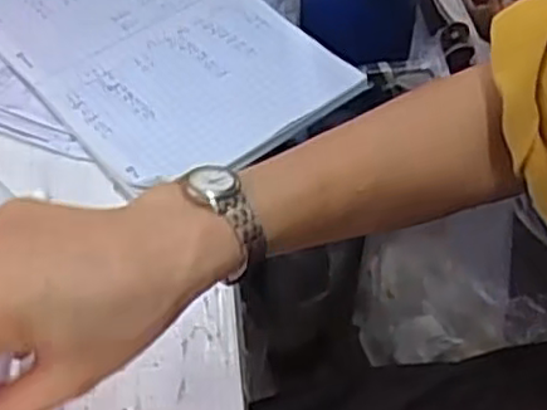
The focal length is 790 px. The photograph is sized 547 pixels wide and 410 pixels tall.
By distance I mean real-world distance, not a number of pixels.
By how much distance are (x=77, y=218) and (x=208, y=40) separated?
324 mm

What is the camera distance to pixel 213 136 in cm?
56.6

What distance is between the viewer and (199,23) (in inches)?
25.10

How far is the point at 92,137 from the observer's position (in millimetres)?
561

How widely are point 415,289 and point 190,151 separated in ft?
1.017

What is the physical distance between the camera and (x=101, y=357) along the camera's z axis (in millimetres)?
316

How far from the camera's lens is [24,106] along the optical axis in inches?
22.80

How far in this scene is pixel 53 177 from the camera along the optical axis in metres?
0.555

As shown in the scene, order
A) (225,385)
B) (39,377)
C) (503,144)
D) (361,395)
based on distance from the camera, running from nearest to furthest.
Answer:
(39,377) < (503,144) < (225,385) < (361,395)

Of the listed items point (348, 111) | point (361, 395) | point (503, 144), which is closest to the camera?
point (503, 144)

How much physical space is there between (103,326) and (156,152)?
256 mm

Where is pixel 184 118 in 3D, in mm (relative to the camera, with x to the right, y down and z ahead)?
(-66, -63, 577)

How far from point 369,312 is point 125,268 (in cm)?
52.3

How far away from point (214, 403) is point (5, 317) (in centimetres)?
18.9

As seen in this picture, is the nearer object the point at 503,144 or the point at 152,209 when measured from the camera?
the point at 152,209

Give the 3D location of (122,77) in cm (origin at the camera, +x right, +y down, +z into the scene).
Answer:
(-11.6, -9.8, 59.5)

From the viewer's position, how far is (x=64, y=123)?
56.9cm

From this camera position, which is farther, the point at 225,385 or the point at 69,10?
the point at 69,10

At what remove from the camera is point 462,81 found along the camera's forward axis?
0.413m

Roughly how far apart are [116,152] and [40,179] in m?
0.059

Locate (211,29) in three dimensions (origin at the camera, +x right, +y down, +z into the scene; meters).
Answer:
(-0.050, -0.142, 0.635)

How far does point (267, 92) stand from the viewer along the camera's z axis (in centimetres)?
59.4

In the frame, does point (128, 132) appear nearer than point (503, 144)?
No
